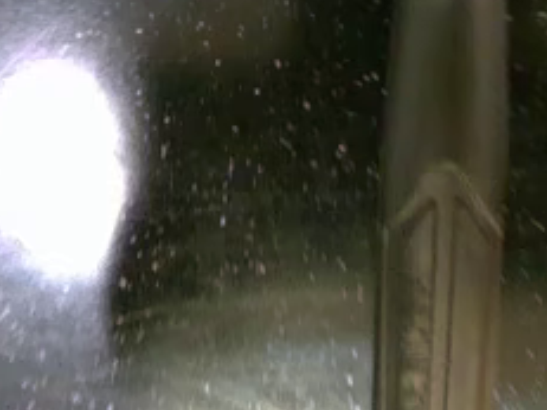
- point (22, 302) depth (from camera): 11.6 centimetres.
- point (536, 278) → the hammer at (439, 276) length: 1.7 centimetres.
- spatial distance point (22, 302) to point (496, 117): 7.0 centimetres.
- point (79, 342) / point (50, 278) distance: 1.1 centimetres.
